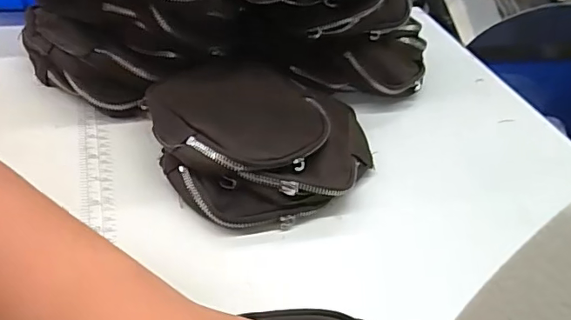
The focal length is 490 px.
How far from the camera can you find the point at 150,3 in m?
0.387

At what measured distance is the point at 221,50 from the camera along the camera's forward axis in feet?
1.458

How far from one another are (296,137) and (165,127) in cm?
9.8

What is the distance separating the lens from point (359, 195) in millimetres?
392

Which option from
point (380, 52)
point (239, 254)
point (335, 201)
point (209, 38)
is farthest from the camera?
point (380, 52)

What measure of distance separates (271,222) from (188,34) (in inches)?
7.07

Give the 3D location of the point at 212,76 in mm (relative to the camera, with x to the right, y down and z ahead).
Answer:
(-62, -71, 418)

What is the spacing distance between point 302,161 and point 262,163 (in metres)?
0.036

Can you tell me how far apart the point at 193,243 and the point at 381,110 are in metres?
0.243

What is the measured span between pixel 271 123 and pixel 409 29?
21.5 centimetres

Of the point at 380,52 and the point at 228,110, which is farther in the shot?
the point at 380,52

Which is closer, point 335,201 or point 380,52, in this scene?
point 335,201

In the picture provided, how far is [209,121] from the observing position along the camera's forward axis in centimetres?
37.3

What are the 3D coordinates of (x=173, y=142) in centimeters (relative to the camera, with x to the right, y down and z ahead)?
(-8.1, -1.3, 35.6)

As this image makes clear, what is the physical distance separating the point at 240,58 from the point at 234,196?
15.7 cm

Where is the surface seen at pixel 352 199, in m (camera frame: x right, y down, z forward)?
(0.052, 0.031, 0.386)

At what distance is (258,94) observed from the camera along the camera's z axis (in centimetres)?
41.0

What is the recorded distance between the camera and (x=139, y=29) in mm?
411

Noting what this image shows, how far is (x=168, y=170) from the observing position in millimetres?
363

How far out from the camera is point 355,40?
46.6 centimetres

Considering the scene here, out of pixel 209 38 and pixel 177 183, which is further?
pixel 209 38

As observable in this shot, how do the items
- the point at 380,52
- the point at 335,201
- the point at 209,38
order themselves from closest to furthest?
the point at 335,201, the point at 209,38, the point at 380,52

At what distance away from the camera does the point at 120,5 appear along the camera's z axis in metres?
0.397
